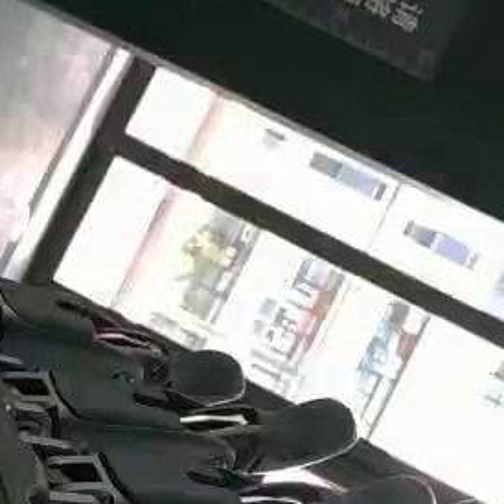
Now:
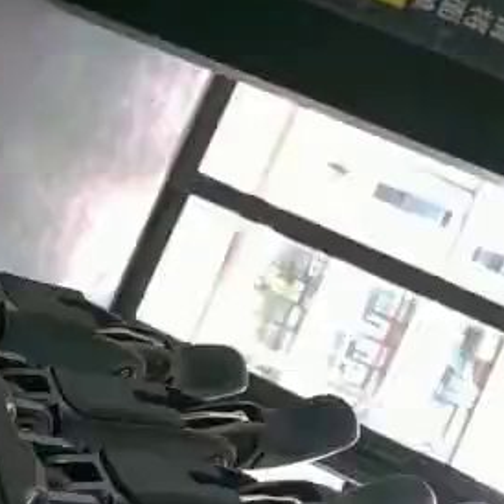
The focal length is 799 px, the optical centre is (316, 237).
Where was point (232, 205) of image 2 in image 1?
[159, 169]
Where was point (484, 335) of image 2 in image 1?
[410, 310]
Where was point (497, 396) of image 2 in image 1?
[420, 368]
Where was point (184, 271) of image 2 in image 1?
[108, 233]
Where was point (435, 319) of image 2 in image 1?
[363, 290]
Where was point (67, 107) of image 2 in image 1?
out of view
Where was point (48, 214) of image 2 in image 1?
out of view
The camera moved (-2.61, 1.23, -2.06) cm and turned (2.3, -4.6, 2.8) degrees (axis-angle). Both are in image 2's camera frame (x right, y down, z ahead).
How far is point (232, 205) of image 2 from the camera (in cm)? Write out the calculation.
Match in image 1: (159, 169)
Lens distortion: small
With the camera's turn undone = (159, 169) rotated by (-2.3, 4.6, -2.8) degrees = (223, 208)
Parallax in x = 223 - 232 = -9 px, too small to triangulate
Depth by eye ≈ 272.3 cm
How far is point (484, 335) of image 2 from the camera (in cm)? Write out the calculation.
Match in image 1: (410, 310)
Lens distortion: small
With the camera's turn undone = (410, 310) rotated by (-2.3, 4.6, -2.8) degrees = (481, 337)
Parallax in x = 481 - 484 = -3 px, too small to triangulate
Depth by eye ≈ 255.7 cm
